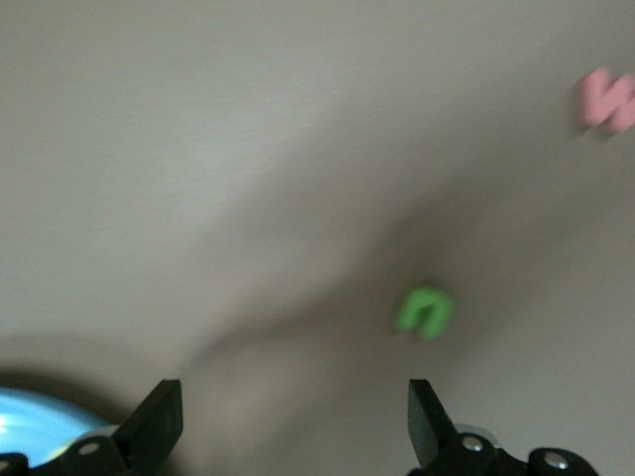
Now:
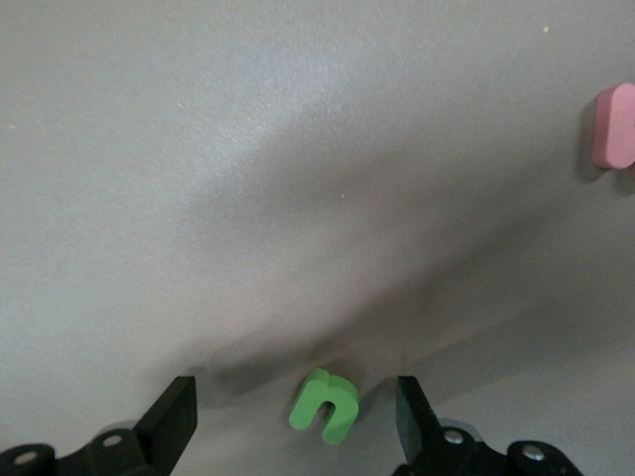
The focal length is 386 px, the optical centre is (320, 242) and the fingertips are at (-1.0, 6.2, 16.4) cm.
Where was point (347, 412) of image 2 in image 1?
[444, 309]
